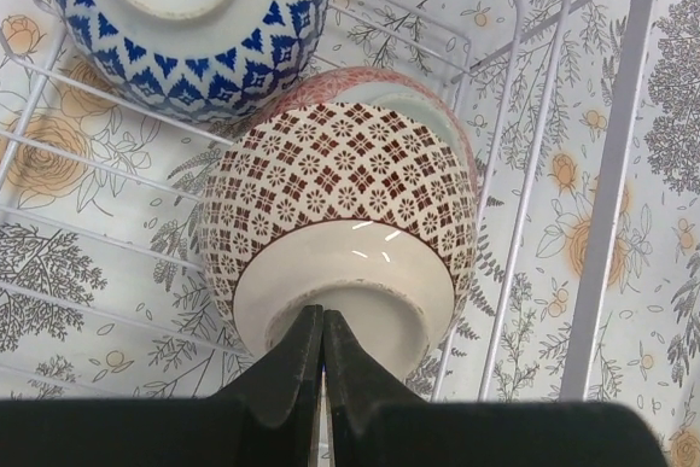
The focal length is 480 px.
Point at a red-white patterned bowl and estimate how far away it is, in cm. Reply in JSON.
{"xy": [340, 205], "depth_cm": 14.1}
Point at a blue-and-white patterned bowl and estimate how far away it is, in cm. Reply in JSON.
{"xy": [200, 45], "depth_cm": 17.0}
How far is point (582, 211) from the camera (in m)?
0.30
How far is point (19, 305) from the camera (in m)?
0.21
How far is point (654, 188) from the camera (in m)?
0.31
